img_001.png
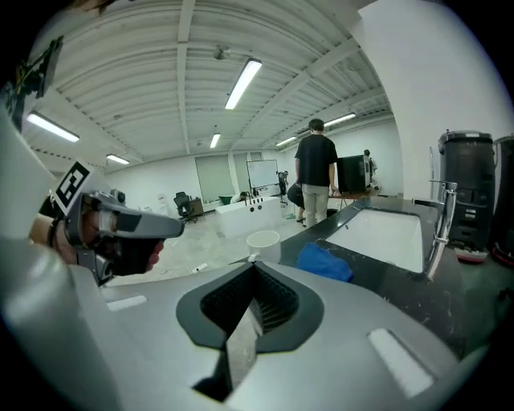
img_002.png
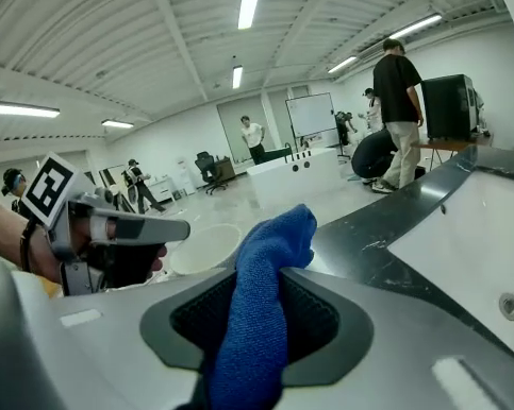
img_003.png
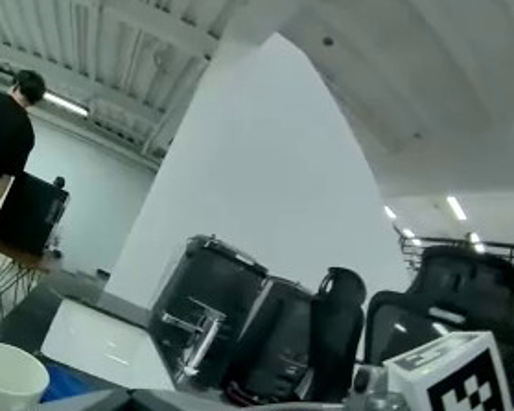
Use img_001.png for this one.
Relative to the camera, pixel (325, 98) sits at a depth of 2.38 m.
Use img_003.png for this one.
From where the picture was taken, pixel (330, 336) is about 1.39 m away.
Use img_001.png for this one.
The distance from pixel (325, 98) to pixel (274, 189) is 4.25 m.
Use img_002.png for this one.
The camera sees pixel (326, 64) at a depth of 3.49 m.
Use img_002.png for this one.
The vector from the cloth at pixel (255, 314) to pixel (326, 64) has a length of 5.75 m.
